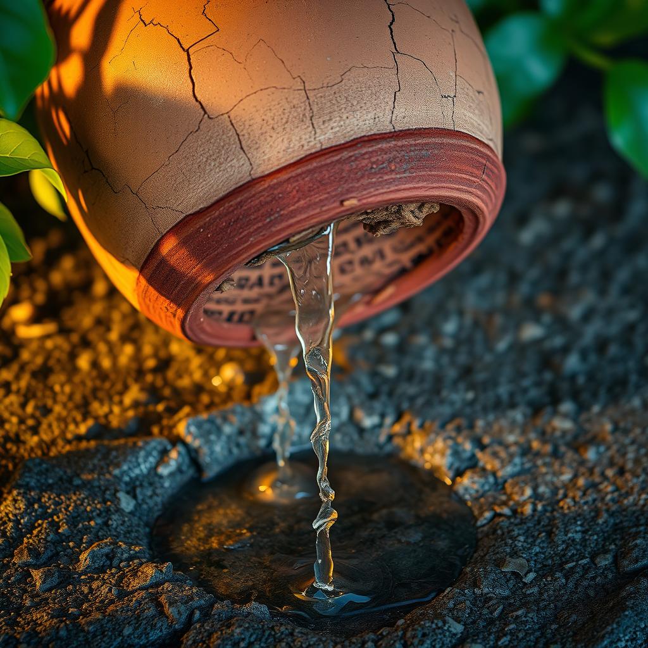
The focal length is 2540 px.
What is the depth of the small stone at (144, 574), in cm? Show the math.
Edge pixels: (121, 583), (172, 568)
Physical span ≈ 2.1 cm
Apparent span = √((172 − 121)² + (583 − 568)²) = 53 px
Depth = focal length × physical span / apparent span = 2540 × 2.1 / 53 = 100.6 cm
